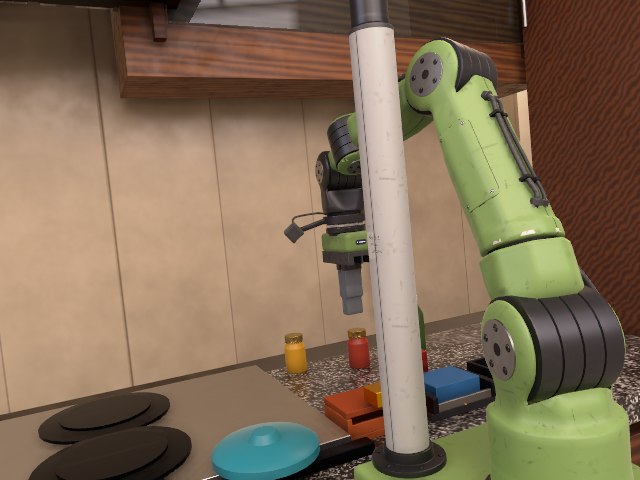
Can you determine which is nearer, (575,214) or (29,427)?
(29,427)

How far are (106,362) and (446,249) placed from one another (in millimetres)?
1192

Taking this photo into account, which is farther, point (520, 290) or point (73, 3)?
point (73, 3)

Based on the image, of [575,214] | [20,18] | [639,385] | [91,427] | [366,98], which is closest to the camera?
[366,98]

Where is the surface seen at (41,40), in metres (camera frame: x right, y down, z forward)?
(-0.724, -0.519, 1.364)

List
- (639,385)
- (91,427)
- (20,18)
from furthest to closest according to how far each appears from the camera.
(20,18), (639,385), (91,427)

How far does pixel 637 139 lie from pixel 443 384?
0.873 metres

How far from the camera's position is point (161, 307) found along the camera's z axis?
1.498 m

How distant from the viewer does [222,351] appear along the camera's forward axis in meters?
1.574

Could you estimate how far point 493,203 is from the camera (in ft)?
1.764

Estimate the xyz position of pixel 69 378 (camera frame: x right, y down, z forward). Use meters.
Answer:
(-0.669, 0.370, 1.401)

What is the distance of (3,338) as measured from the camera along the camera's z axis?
1.336 meters

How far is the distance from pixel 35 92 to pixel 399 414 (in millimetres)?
1262

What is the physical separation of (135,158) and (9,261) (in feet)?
1.362

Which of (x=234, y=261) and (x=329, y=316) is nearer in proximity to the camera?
(x=234, y=261)

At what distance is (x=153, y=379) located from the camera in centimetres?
149.2

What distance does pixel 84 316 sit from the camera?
141.4 centimetres

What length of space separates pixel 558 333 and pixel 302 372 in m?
0.994

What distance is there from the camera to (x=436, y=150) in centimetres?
189.5

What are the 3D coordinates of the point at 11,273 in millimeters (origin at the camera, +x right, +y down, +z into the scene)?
(-789, 86, 1342)

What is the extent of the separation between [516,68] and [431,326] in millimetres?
1066

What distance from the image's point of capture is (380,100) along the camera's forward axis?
1.933 feet

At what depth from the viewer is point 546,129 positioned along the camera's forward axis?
1.634 metres
